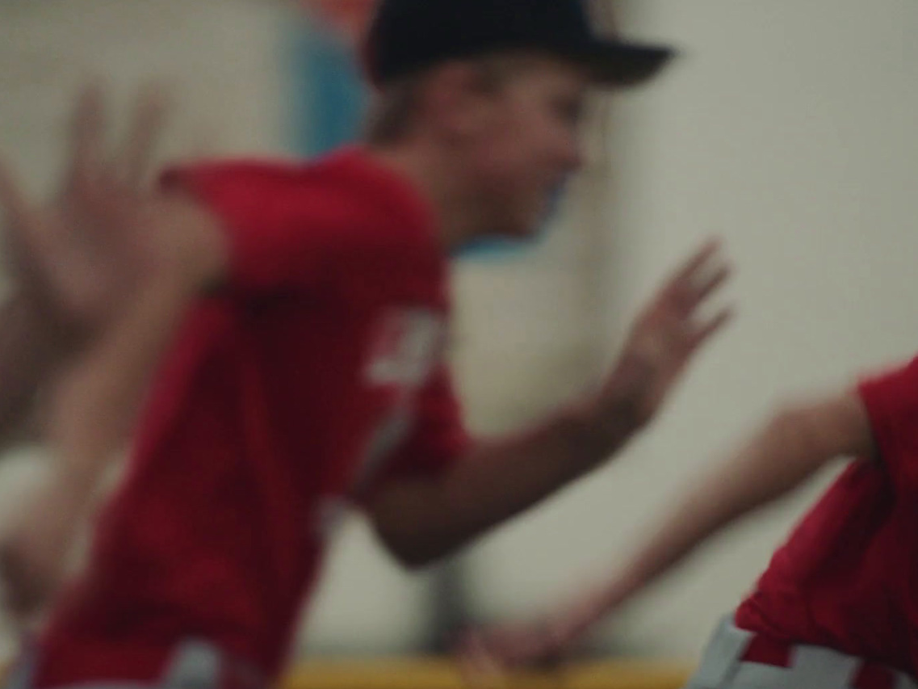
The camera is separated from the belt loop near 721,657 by 1.81 m.
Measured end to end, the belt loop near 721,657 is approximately 0.06 m.
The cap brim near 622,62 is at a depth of 1.89 m.
